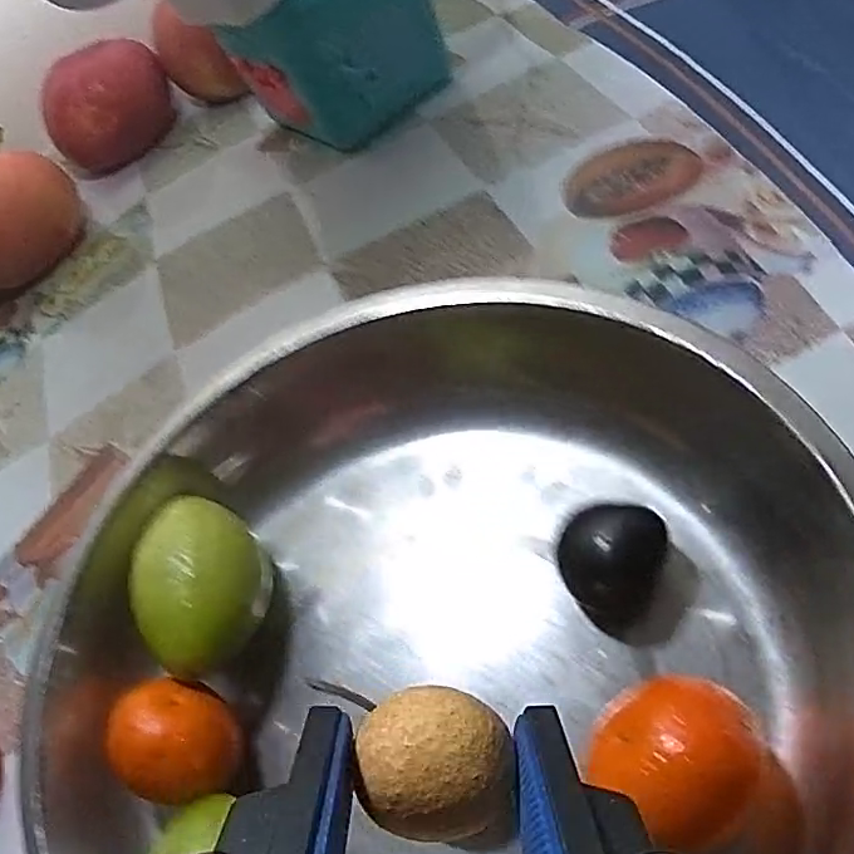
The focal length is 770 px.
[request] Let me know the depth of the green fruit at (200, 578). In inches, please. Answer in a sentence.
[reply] The green fruit at (200, 578) sits 7.9 in from the camera.
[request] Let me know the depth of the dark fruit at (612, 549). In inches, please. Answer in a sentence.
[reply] The dark fruit at (612, 549) sits 7.1 in from the camera.
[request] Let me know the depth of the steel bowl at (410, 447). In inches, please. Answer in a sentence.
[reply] The steel bowl at (410, 447) sits 9.1 in from the camera.
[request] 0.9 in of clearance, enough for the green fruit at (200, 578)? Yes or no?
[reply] no
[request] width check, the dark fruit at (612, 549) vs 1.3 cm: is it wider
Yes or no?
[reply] yes
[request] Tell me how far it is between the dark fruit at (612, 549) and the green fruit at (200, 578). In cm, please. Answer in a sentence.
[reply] In the real scene, the dark fruit at (612, 549) and the green fruit at (200, 578) are separated by 10.7 cm, point to point.
